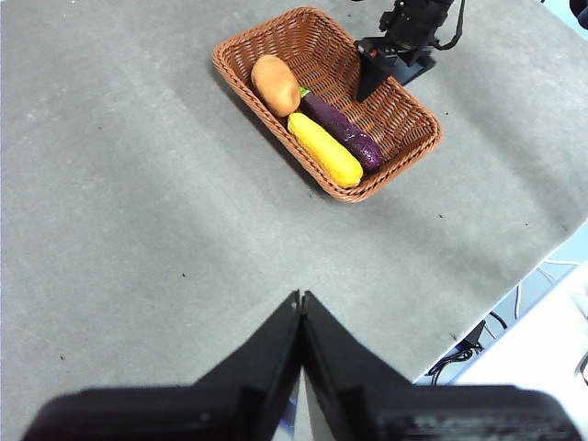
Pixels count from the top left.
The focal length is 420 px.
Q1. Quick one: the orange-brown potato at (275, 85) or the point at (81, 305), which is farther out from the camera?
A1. The orange-brown potato at (275, 85).

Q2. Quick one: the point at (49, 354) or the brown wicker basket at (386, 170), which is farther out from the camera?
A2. The brown wicker basket at (386, 170).

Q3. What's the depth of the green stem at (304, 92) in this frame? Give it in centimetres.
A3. 59.3 centimetres.

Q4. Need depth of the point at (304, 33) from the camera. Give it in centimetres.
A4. 65.5 centimetres.

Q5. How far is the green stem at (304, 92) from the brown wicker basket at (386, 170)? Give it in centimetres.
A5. 17.4 centimetres.

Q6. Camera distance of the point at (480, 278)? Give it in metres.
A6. 0.545 metres.

